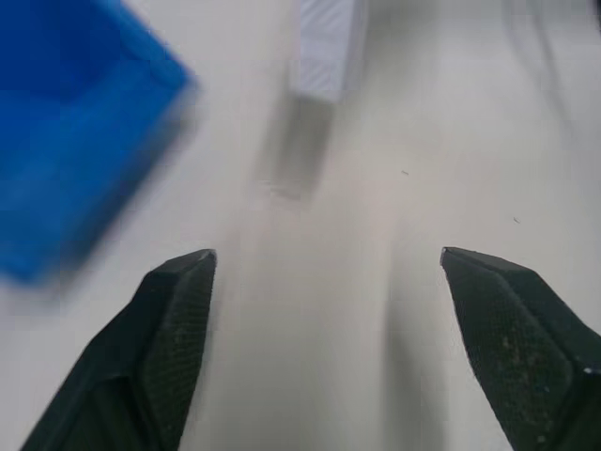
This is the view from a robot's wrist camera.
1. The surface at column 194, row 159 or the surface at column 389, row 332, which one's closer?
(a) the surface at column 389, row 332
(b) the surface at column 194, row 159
a
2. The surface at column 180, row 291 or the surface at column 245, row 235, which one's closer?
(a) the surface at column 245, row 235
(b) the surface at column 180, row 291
b
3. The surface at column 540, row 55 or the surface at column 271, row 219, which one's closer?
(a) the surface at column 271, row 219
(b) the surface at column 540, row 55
a
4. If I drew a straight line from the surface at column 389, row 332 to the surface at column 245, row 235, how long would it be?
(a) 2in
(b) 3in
b
